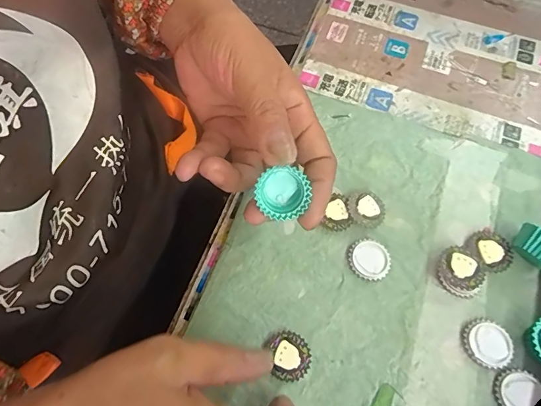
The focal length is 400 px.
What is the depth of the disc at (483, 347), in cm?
25.7
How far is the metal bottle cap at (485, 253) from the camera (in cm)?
28.2
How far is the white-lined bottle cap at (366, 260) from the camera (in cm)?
28.3
